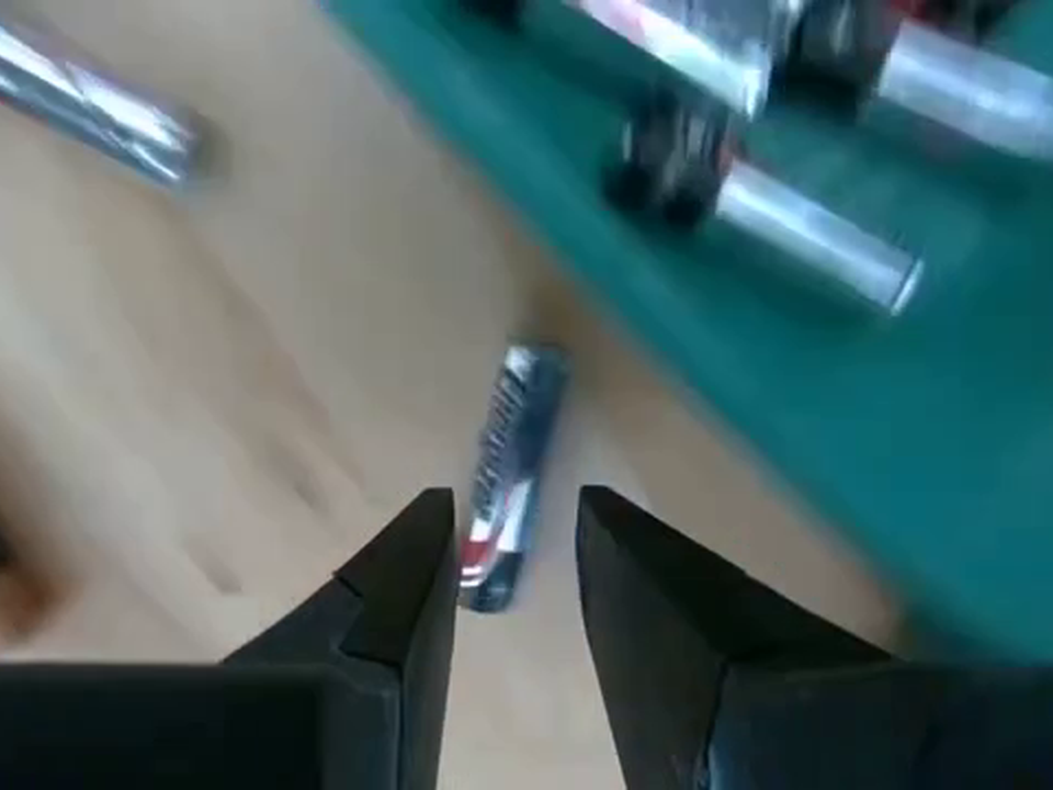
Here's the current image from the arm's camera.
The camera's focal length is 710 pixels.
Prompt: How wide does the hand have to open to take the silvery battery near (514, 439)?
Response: Close to 0.4 inches.

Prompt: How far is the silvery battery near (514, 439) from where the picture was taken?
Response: 5.1 inches from the camera.

